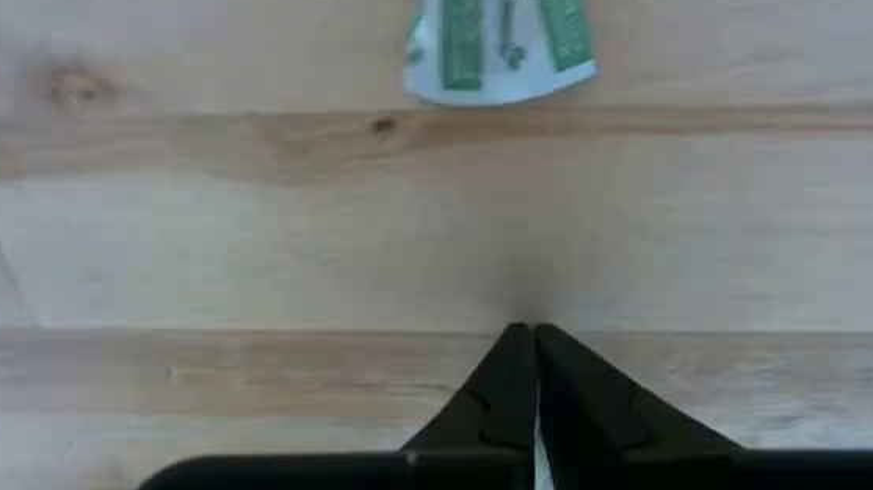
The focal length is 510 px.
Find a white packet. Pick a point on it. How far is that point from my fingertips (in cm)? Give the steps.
Where the fingertips would meet: at (529, 341), depth ≈ 11.0 cm
White packet: at (500, 50), depth ≈ 8.3 cm
Ahead = object depth - fingertip depth = 8.3 - 11.0 = -2.7 cm
Right of the fingertips ≈ -0.7 cm
Down from the fingertips ≈ -5.2 cm
Straight-line distance = √(ahead² + right² + down²) = √((-2.7)² + (-0.7)² + (-5.2)²) = 5.9 cm
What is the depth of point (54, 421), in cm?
12.2
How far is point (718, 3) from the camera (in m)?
0.081
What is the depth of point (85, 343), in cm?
11.2
